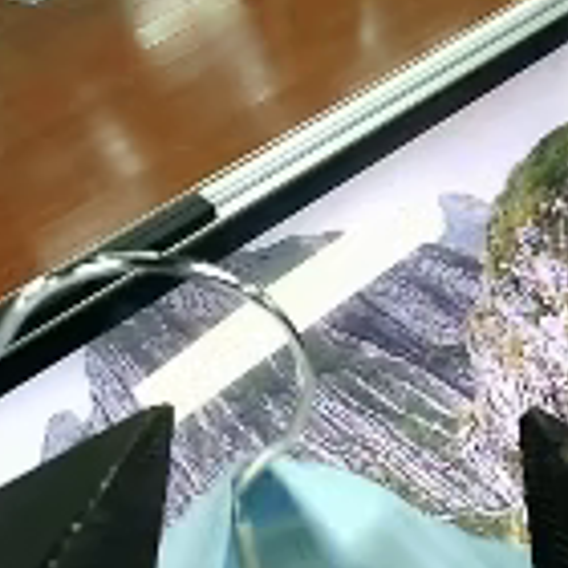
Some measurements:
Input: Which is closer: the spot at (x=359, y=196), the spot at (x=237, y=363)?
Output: the spot at (x=237, y=363)
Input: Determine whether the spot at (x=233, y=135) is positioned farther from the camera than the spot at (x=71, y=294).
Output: yes
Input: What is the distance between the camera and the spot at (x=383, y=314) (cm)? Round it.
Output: approx. 86 centimeters
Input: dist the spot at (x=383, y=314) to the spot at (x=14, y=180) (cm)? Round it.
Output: approx. 175 centimeters
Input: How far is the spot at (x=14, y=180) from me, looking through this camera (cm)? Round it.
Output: approx. 242 centimeters
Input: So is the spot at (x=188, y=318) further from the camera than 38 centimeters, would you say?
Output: yes
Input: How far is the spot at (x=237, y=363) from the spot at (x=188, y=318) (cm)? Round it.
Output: approx. 8 centimeters
